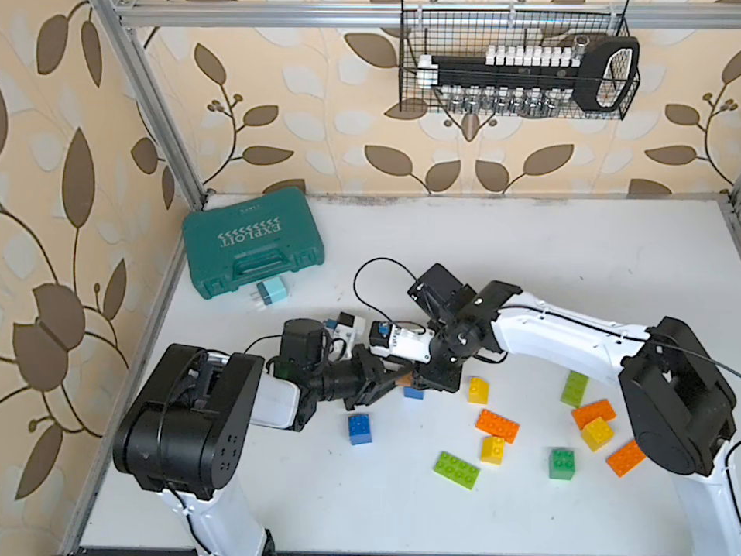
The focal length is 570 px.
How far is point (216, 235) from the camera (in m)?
1.095
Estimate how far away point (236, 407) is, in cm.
51.0
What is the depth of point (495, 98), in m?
0.896
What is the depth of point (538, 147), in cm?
116.6
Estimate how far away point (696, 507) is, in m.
0.601
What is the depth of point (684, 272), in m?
1.109
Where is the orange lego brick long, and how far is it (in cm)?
(489, 421), 90.7 cm
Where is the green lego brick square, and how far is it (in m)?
(563, 460), 0.840 m
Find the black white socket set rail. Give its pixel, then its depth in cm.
(600, 73), 84.8 cm
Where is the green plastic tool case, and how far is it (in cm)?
(238, 245), 108.7 cm
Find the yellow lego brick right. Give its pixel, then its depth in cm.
(600, 434), 86.4 cm
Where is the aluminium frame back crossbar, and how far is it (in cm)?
(131, 12), 92.3 cm
